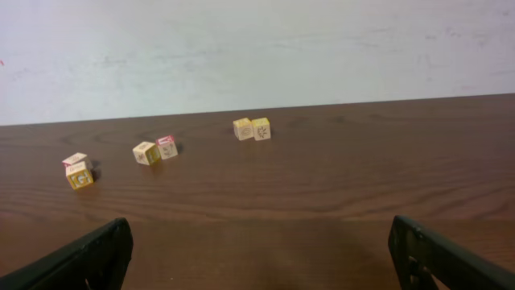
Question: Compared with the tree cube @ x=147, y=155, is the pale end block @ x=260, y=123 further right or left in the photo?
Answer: Right

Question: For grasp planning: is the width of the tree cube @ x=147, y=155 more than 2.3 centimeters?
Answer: Yes

